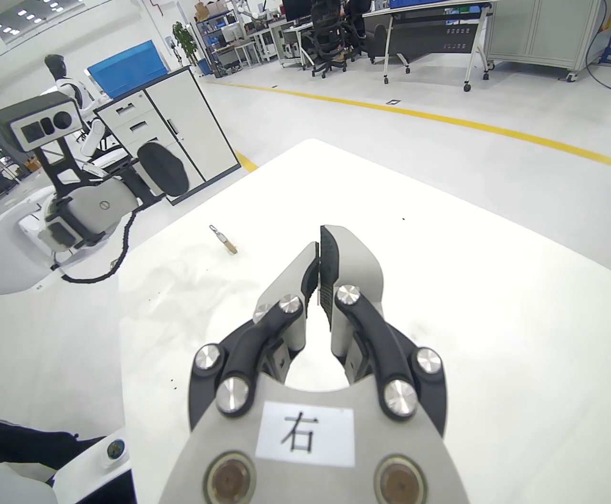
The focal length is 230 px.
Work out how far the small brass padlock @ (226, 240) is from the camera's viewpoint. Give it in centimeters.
around 43.6 cm
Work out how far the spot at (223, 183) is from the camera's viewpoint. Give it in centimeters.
around 234.5 cm
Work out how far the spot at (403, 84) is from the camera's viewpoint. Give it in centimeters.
around 251.9 cm
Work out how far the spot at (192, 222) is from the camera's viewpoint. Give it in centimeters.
around 55.2 cm
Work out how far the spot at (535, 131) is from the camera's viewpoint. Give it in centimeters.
around 141.8 cm
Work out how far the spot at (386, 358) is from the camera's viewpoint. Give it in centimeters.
around 6.7 cm
